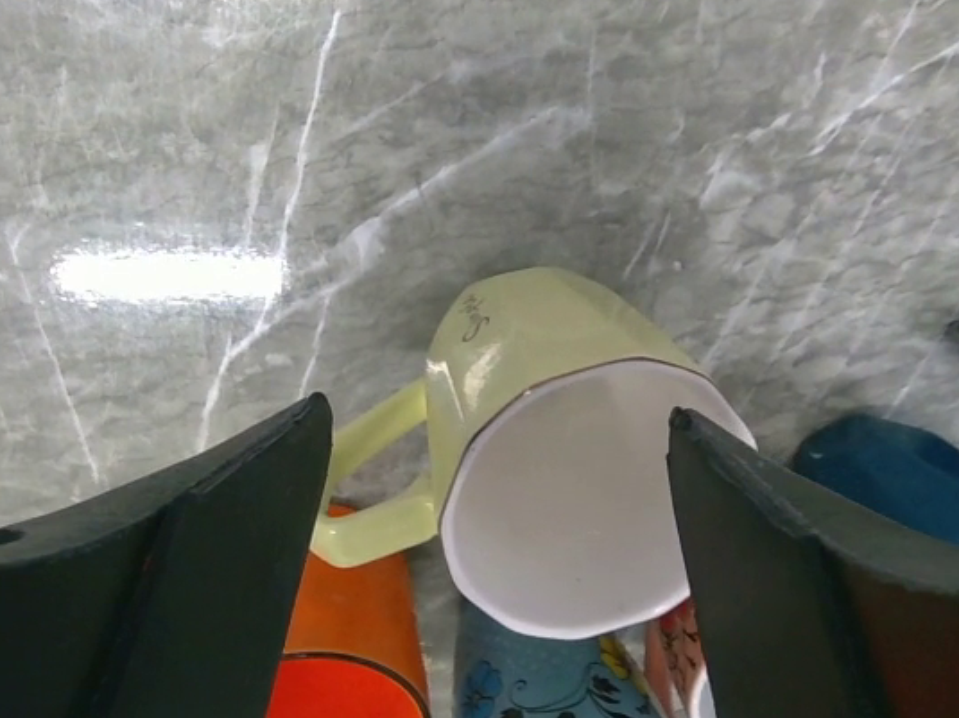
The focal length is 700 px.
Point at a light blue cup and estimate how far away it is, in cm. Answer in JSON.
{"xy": [535, 699], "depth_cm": 23.4}
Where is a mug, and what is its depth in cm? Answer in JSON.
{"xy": [551, 385], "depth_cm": 15.8}
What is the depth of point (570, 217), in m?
0.263
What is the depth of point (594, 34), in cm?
24.0
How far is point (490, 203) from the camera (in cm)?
25.4
